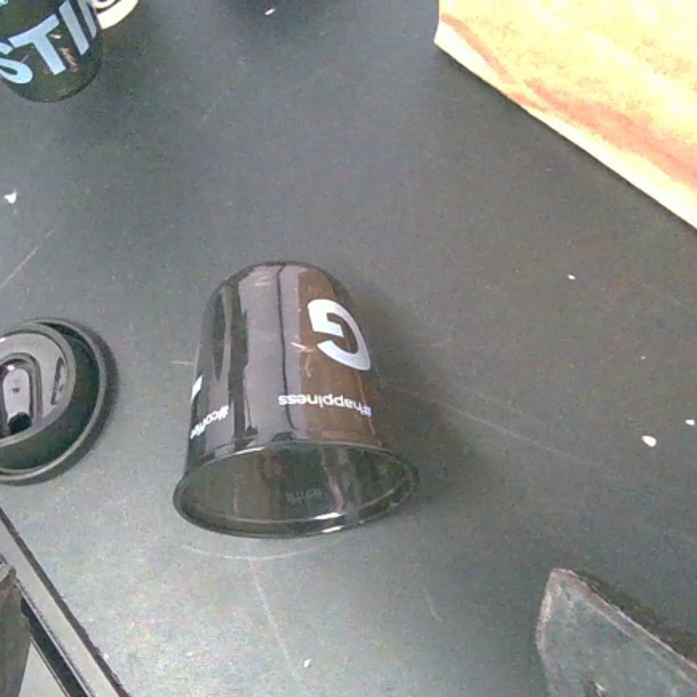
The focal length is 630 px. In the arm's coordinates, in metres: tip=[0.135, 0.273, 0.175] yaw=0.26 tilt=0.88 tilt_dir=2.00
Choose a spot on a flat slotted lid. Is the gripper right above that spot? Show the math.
Flat slotted lid: pixel (32, 402)
Spot straight below the gripper: (368, 639)
Offset right in the picture ≈ -0.152 m
Offset up in the picture ≈ 0.106 m
Picture right, in the arm's axes = (cos(yaw), sin(yaw)) = (cos(0.26), sin(0.26)) = (0.966, 0.257)
Picture up, in the arm's axes = (-sin(yaw), cos(yaw)) = (-0.257, 0.966)
Move = offset right × picture right + offset up × picture up = -0.152 × (0.966, 0.257) + 0.106 × (-0.257, 0.966) = (-0.174, 0.063) m
New position = tip + move = (0.135, 0.273) + (-0.174, 0.063) = (-0.039, 0.336) m
Length of the move = √((-0.174)² + 0.063²) = 0.185 m
Lined up (within 0.02 m)? 0.185 ≥ 0.02, so no
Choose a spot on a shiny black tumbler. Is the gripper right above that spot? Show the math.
Shiny black tumbler: pixel (295, 402)
Spot straight below the gripper: (368, 639)
Offset right in the picture ≈ -0.014 m
Offset up in the picture ≈ 0.070 m
Picture right, in the arm's axes = (cos(yaw), sin(yaw)) = (cos(0.26), sin(0.26)) = (0.966, 0.257)
Picture up, in the arm's axes = (-sin(yaw), cos(yaw)) = (-0.257, 0.966)
Move = offset right × picture right + offset up × picture up = -0.014 × (0.966, 0.257) + 0.070 × (-0.257, 0.966) = (-0.032, 0.064) m
New position = tip + move = (0.135, 0.273) + (-0.032, 0.064) = (0.103, 0.337) m
Length of the move = √((-0.032)² + 0.064²) = 0.072 m
Lined up (within 0.02 m)? 0.072 ≥ 0.02, so no
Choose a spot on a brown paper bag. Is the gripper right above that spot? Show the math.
Brown paper bag: pixel (624, 96)
Spot straight below the gripper: (368, 639)
Offset right in the picture ≈ 0.122 m
Offset up in the picture ≈ 0.207 m
Picture right, in the arm's axes = (cos(yaw), sin(yaw)) = (cos(0.26), sin(0.26)) = (0.966, 0.257)
Picture up, in the arm's axes = (-sin(yaw), cos(yaw)) = (-0.257, 0.966)
Move = offset right × picture right + offset up × picture up = 0.122 × (0.966, 0.257) + 0.207 × (-0.257, 0.966) = (0.065, 0.231) m
New position = tip + move = (0.135, 0.273) + (0.065, 0.231) = (0.200, 0.504) m
Length of the move = √(0.065² + 0.231²) = 0.240 m
Lined up (within 0.02 m)? 0.240 ≥ 0.02, so no
